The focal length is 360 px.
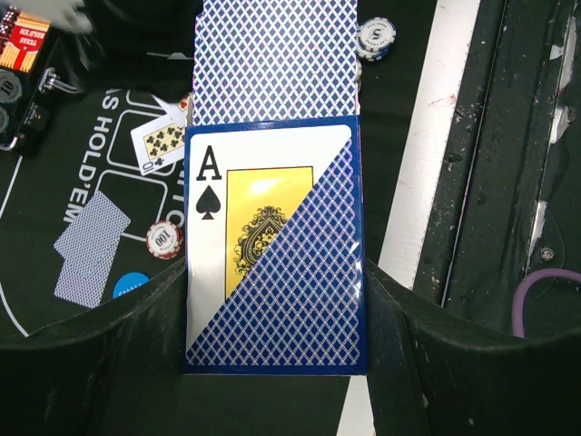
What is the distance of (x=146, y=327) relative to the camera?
83mm

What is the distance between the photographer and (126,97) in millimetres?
441

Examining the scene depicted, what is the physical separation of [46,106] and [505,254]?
55.2 cm

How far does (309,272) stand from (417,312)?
0.04 m

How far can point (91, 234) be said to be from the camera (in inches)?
16.48

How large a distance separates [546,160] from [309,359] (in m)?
0.34

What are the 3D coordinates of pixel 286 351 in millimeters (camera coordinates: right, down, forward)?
(-2, 44, 121)

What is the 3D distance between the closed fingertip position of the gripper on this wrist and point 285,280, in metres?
0.03

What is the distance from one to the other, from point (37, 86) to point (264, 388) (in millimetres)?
439

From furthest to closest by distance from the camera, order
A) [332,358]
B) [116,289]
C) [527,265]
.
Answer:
[116,289] → [527,265] → [332,358]

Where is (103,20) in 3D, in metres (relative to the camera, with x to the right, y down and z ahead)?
(-0.122, -0.130, 0.226)

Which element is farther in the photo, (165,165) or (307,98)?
(165,165)

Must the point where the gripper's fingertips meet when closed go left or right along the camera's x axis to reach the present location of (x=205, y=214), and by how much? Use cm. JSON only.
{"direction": "left", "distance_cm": 2.5}

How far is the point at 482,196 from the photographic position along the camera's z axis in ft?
1.14

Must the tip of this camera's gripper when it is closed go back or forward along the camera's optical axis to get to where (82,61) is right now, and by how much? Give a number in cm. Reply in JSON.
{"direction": "forward", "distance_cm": 9.3}

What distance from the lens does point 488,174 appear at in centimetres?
34.8

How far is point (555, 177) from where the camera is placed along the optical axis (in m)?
0.33

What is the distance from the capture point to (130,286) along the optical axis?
39.3 centimetres

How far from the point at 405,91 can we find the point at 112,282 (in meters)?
0.39

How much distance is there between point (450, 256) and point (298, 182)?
0.889 feet

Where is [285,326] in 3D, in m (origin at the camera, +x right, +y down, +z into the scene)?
(-0.003, 0.036, 0.122)

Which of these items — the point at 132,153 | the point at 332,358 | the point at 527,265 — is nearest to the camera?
the point at 332,358

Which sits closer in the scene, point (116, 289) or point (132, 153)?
point (116, 289)

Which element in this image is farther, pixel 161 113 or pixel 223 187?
pixel 161 113

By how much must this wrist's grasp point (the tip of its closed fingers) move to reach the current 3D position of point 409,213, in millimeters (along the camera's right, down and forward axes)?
(123, -27, 206)

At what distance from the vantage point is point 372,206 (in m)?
0.36

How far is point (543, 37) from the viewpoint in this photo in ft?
1.18
